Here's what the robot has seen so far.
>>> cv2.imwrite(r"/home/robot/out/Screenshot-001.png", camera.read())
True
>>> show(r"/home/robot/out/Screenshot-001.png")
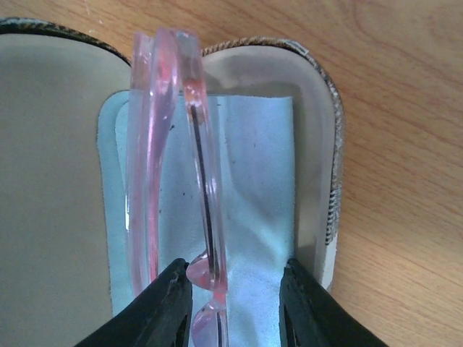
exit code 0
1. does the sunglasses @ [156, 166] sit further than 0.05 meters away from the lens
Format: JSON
{"value": true}
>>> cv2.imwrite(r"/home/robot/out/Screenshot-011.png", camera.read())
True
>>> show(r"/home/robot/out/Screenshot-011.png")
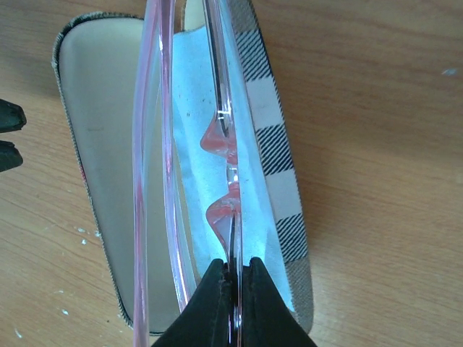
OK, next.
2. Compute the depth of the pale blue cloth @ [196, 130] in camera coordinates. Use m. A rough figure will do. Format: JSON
{"value_m": 0.14}
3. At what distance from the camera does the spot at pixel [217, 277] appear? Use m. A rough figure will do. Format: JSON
{"value_m": 0.08}
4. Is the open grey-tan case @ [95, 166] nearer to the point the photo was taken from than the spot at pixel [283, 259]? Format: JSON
{"value": false}
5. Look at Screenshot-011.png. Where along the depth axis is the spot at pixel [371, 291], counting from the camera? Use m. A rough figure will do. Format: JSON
{"value_m": 0.14}
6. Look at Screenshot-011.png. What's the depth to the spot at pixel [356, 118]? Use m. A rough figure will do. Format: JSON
{"value_m": 0.13}
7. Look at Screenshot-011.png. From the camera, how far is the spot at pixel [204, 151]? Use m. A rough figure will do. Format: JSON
{"value_m": 0.14}
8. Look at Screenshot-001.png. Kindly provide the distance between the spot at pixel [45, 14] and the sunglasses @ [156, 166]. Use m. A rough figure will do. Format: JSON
{"value_m": 0.08}
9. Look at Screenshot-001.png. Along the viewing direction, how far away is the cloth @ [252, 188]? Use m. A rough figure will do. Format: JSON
{"value_m": 0.10}
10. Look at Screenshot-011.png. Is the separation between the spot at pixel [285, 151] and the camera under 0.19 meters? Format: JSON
{"value": true}
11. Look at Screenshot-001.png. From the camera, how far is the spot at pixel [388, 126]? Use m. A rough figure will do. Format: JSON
{"value_m": 0.09}
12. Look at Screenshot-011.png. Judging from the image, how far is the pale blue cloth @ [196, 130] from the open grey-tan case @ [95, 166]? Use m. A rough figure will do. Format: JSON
{"value_m": 0.05}
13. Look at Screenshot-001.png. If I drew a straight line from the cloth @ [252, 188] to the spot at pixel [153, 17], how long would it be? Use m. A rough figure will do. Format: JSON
{"value_m": 0.07}
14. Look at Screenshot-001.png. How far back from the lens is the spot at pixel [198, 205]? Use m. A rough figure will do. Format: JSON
{"value_m": 0.10}
